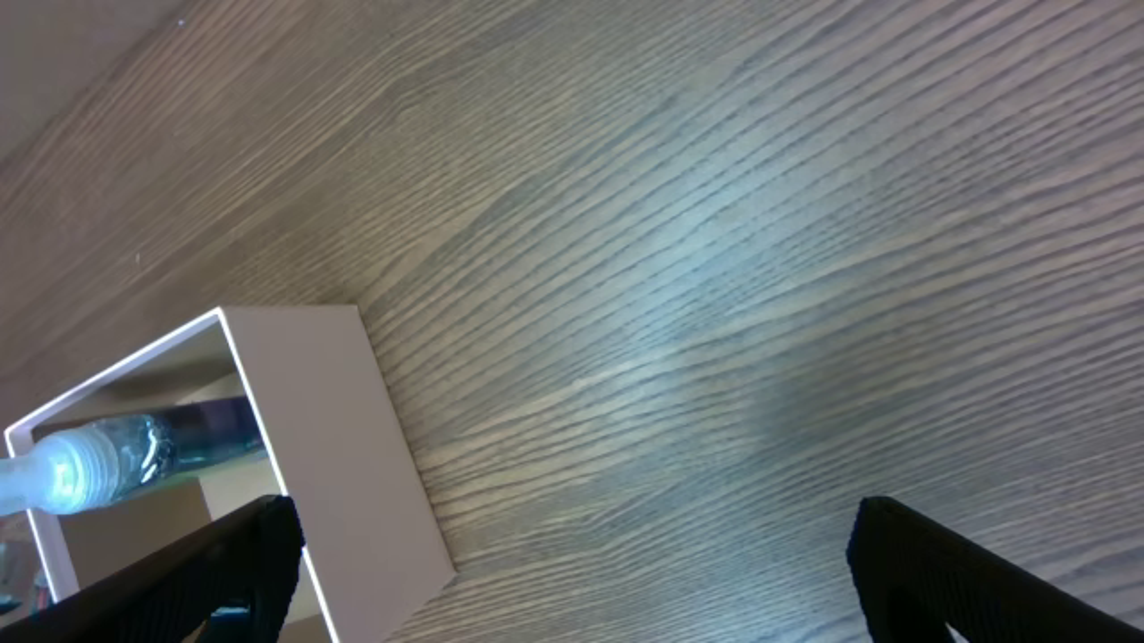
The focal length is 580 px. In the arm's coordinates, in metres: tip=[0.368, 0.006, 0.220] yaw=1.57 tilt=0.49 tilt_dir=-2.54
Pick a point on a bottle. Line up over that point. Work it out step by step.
Bottle: pixel (100, 461)
Where the gripper would land: (693, 373)
Offset right in the image ≈ -0.285 m
Offset up in the image ≈ -0.044 m
Image right, in the arm's axes = (cos(yaw), sin(yaw)) = (cos(1.57), sin(1.57)) = (0.001, 1.000)
Image up, in the arm's axes = (-sin(yaw), cos(yaw)) = (-1.000, 0.001)
Move = offset right × image right + offset up × image up = -0.285 × (0.001, 1.000) + (-0.044) × (-1.000, 0.001) = (0.044, -0.285) m
Goal = tip + move = (0.368, 0.006) + (0.044, -0.285) = (0.412, -0.279) m
Length of the move = √(0.044² + (-0.285)²) = 0.288 m
Already lined up (within 0.02 m)? 0.288 ≥ 0.02, so no
